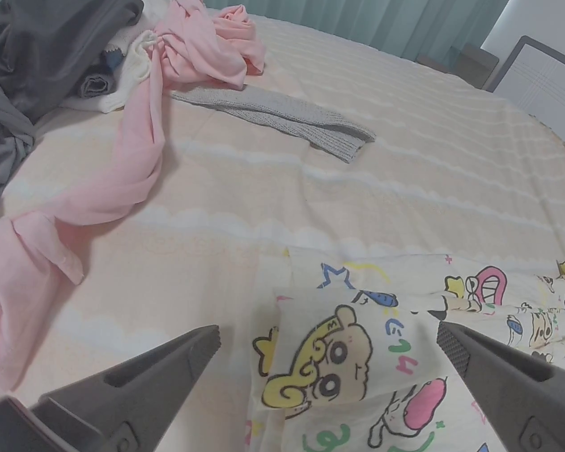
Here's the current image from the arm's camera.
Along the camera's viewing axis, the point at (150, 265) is 130mm out.
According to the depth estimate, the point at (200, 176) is 175mm from the camera.
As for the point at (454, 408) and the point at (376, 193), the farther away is the point at (376, 193).
